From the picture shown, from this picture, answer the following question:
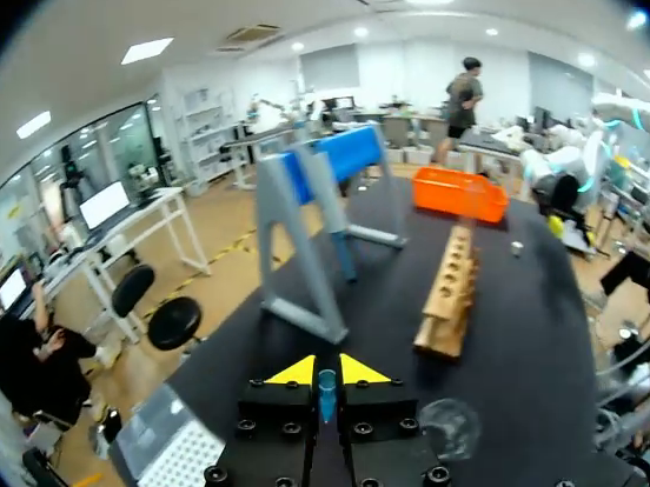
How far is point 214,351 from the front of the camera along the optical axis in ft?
1.206

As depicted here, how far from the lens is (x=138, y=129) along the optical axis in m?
3.908

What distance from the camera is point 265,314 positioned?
1.416 ft

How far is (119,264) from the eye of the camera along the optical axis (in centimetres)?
229.8

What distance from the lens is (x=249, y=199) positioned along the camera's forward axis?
3167 millimetres

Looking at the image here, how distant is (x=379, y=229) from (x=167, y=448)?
2.038 ft

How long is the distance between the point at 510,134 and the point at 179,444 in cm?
293.2

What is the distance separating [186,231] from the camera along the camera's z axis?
2.669 meters

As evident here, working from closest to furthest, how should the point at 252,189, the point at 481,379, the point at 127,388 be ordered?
the point at 481,379, the point at 127,388, the point at 252,189

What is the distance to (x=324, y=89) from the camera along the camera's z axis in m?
5.354

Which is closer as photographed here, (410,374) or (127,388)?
(410,374)

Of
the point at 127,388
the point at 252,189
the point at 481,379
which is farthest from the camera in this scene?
the point at 252,189

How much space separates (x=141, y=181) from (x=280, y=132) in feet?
7.288

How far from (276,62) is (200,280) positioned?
5.530m

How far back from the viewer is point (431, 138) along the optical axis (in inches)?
137.32

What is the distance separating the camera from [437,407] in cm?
19.2

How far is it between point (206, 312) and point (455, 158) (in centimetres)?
366.1

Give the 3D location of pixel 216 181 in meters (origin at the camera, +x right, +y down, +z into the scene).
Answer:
(-2.036, -1.193, 4.303)

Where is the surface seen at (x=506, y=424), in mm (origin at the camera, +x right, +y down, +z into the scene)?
(243, 231, 196)

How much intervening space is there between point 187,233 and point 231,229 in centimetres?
64.4

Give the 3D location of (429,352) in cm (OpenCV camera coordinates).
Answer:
(15.4, 15.7, 31.9)

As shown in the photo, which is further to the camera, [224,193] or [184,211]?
[224,193]

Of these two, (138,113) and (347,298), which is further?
(138,113)
